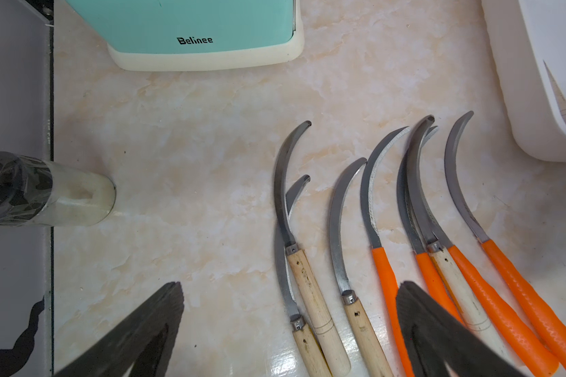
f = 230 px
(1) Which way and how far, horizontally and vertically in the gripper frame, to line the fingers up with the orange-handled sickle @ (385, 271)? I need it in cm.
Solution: 11.9 cm right, then 14.2 cm down
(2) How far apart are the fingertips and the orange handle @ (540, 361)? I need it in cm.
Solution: Approximately 34.7 cm
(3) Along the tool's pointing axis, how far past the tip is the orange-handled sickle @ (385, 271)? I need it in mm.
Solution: Approximately 130 mm
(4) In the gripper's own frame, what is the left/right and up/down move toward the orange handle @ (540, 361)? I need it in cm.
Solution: 27.4 cm right, then 20.1 cm down
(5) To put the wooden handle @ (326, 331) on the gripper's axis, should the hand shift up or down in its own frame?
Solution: Down
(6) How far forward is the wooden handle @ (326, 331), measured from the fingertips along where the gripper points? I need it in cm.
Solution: Approximately 8.5 cm
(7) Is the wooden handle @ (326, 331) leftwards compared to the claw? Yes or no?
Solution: No
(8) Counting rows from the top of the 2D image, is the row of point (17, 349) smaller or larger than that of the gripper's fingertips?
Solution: Larger
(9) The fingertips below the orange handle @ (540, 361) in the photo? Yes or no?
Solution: No
